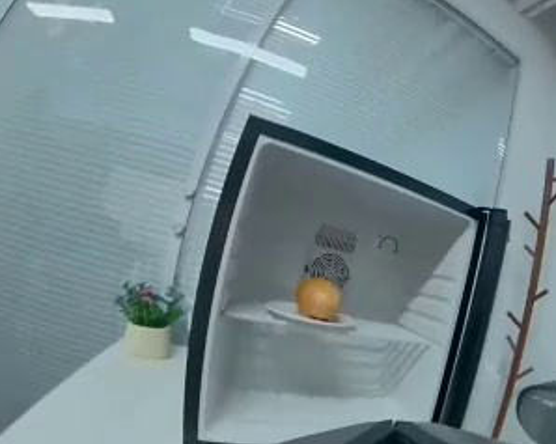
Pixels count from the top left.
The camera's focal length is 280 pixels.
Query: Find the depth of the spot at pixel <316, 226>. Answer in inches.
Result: 22.7 in.
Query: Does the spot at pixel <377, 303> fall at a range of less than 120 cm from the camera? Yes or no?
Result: Yes.
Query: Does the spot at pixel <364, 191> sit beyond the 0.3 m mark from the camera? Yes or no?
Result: Yes.
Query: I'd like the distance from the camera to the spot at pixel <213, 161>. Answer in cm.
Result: 88.7 cm.
